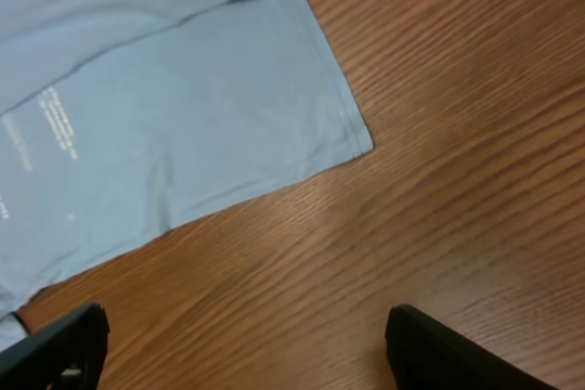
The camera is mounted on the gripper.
The gap from the gripper tips to the pale blue fabric @ <204, 115> is around 24 cm.
